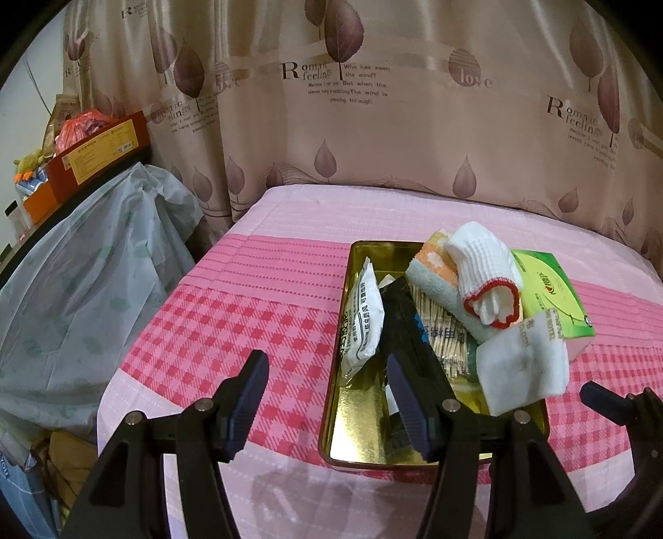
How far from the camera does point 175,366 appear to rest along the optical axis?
0.802ft

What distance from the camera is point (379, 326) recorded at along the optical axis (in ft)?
0.67

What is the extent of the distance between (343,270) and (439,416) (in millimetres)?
277

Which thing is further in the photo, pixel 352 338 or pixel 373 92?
pixel 373 92

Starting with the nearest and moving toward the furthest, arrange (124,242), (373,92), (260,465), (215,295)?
(260,465)
(215,295)
(373,92)
(124,242)

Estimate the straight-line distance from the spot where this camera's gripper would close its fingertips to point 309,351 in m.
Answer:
0.13

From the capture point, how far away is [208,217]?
1.967ft

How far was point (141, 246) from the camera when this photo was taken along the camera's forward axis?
1.911ft

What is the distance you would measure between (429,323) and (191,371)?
249mm

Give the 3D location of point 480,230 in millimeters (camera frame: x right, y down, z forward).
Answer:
(130, -47, 184)

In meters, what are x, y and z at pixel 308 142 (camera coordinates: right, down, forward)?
(-0.040, -0.310, 0.486)

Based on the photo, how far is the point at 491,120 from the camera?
1.076 feet

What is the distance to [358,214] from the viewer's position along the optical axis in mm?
443

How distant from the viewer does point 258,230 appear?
43.9cm

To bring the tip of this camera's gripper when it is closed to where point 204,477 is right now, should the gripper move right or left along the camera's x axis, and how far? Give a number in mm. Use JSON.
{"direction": "left", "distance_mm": 30}

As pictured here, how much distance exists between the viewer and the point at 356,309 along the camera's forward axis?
0.759ft

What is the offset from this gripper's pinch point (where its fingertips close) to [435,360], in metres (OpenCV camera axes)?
(0.076, 0.018, 0.029)

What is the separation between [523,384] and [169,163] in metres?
0.93

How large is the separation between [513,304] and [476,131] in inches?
15.43

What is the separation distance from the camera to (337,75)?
1.126ft

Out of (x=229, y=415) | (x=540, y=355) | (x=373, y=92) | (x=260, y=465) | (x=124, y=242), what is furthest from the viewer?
(x=124, y=242)

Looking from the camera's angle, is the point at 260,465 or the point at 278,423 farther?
the point at 278,423

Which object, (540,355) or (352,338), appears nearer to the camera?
(540,355)

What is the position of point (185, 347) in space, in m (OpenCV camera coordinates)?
(-0.168, 0.074, 0.264)

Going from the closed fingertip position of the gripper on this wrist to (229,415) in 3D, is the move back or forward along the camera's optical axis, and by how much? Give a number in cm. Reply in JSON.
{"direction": "back", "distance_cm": 6.0}

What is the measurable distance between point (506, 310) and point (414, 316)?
79 mm

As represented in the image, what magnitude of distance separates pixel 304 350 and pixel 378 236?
8.74 inches
